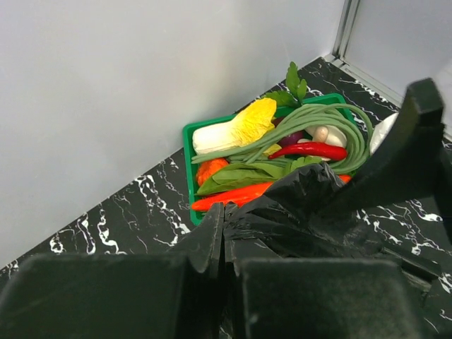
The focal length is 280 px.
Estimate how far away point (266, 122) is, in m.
0.55
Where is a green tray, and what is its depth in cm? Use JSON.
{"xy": [333, 98], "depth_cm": 62.4}
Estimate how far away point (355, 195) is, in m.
0.19
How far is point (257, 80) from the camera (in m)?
0.69
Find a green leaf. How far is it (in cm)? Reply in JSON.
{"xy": [292, 80], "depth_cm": 60.5}
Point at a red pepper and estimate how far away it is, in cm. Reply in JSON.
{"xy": [305, 148], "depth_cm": 55.7}
